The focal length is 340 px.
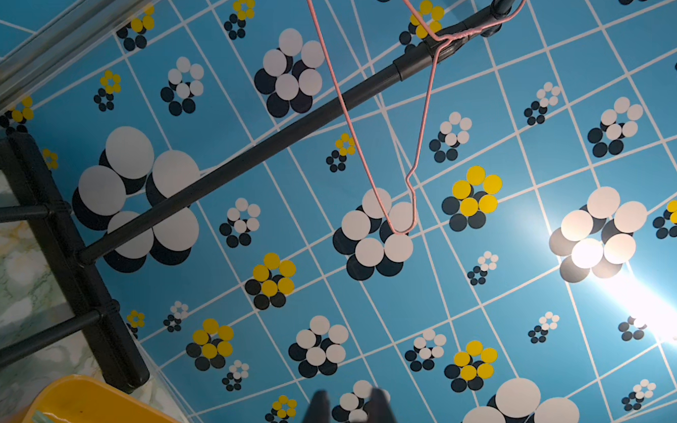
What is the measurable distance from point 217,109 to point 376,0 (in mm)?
284

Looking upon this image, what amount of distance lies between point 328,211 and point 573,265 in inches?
15.55

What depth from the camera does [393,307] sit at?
1.897 ft

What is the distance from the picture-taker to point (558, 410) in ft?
1.940

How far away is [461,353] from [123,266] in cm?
60.9

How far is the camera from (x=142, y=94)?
546 millimetres

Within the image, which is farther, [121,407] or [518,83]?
[518,83]

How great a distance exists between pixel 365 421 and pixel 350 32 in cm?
62.1

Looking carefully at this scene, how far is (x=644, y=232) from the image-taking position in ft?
1.690

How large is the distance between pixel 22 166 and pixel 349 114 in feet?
1.606

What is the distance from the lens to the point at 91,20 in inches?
19.54

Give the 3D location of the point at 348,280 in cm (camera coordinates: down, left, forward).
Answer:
(10.8, -1.9, 57.6)

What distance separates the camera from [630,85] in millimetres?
479

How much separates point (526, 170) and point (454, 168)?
0.348 feet

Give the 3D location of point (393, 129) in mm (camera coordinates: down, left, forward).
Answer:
(-118, -85, 524)

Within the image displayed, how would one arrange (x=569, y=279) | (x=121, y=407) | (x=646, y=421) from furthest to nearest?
(x=646, y=421)
(x=569, y=279)
(x=121, y=407)

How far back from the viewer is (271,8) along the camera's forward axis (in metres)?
0.507

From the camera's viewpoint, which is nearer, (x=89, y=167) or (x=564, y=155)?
(x=564, y=155)

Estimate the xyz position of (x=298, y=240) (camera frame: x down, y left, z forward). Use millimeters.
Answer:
(45, 64, 571)

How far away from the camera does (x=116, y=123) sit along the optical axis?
559 mm

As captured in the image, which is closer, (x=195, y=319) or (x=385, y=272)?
(x=385, y=272)

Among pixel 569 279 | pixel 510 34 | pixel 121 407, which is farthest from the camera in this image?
pixel 569 279

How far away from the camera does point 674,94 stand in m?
0.474
